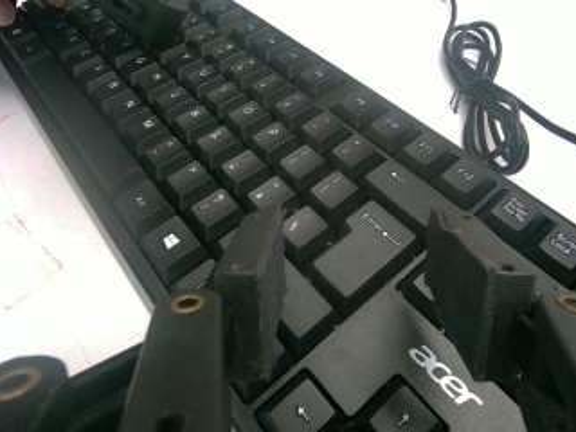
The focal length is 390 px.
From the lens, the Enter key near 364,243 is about 13.1 cm away.
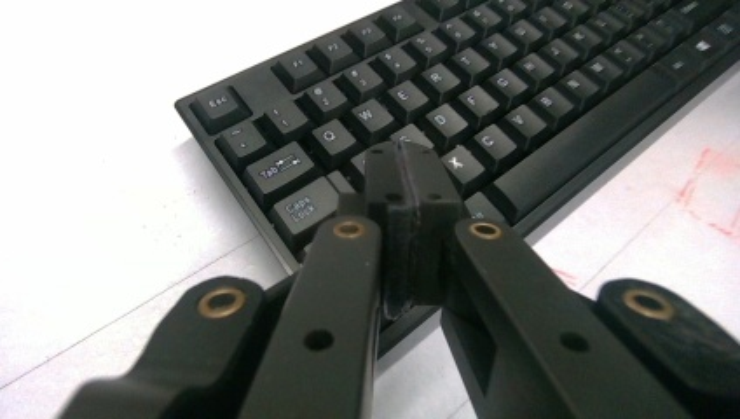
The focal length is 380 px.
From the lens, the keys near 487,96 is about 16.2 cm away.
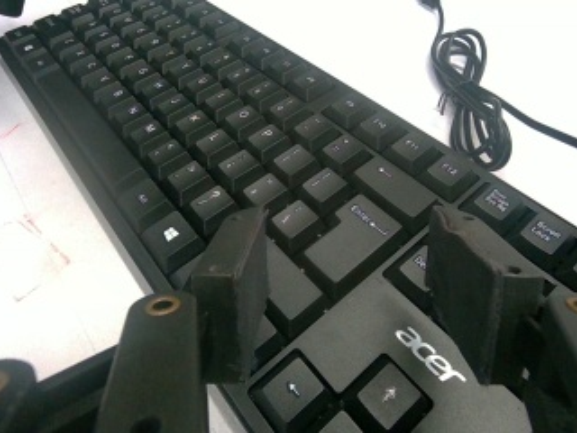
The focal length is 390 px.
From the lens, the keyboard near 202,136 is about 18.3 cm away.
